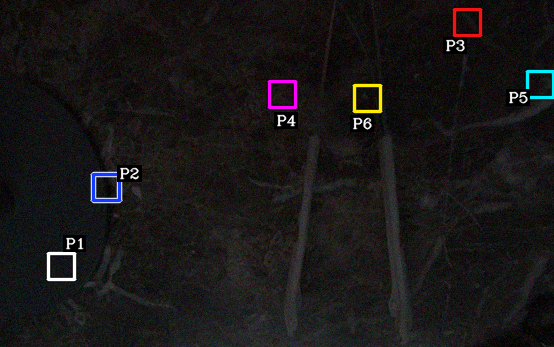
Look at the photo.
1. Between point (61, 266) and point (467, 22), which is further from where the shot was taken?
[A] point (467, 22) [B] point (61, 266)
B
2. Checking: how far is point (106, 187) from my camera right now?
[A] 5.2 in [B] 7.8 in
B
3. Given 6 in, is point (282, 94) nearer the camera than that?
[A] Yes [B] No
B
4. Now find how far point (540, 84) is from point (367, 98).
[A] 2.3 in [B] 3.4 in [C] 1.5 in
B
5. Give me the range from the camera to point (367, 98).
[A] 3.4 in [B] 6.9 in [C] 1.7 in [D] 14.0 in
B
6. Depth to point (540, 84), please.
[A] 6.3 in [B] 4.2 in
A
